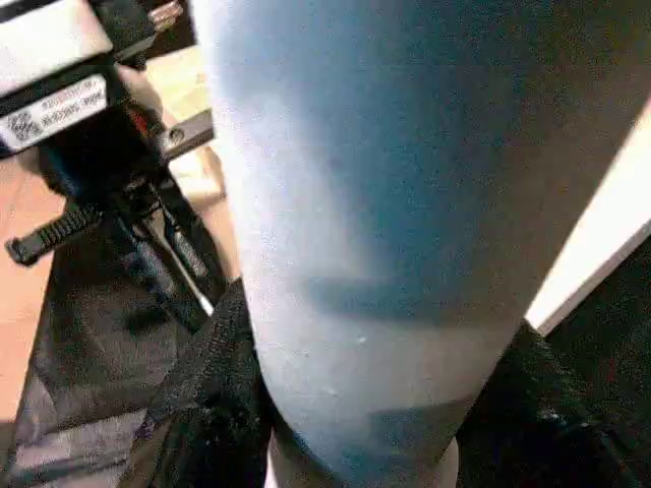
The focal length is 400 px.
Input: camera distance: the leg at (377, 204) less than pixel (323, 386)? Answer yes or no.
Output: Yes.
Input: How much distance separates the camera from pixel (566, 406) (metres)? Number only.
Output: 0.066
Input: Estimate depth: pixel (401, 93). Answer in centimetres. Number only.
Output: 3.7
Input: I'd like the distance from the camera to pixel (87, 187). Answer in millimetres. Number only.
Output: 184
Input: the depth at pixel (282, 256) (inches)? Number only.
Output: 2.1
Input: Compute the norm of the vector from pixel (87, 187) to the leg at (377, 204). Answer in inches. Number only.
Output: 7.2
